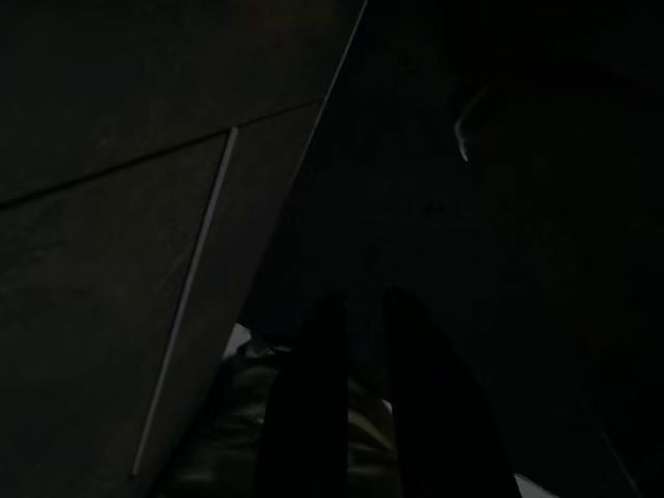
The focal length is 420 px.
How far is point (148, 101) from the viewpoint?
18.8cm

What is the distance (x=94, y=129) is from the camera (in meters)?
0.17

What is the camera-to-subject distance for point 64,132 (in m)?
0.15

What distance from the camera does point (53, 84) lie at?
5.57 inches

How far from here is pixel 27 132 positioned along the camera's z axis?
0.14 meters

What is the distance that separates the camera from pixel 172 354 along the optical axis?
400mm

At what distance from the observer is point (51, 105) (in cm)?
14.4
